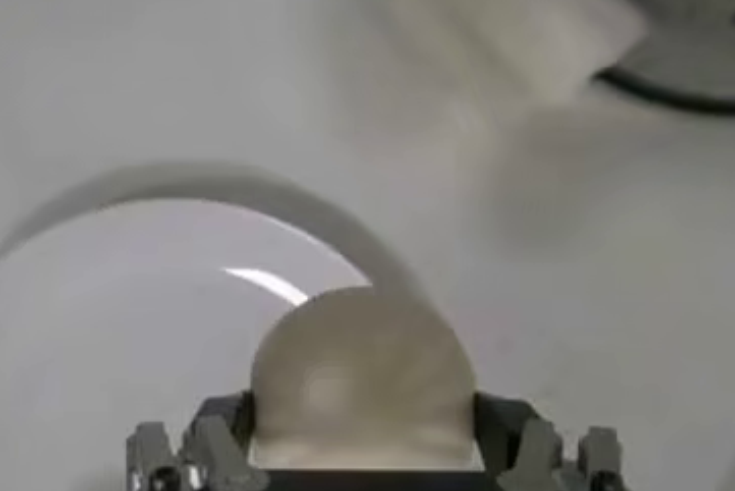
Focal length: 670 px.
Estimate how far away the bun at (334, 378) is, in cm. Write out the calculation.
Physical size ≈ 7.6 cm
Opposite edges: (251, 378), (473, 378)
Size in pixels = 473 - 251 = 222 px
Distance = focal length · physical size / size in pixels = 670 · 7.6 / 222 = 22.9 cm
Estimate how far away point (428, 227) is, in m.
0.429
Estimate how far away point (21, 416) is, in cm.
39.2
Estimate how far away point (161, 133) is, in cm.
40.3
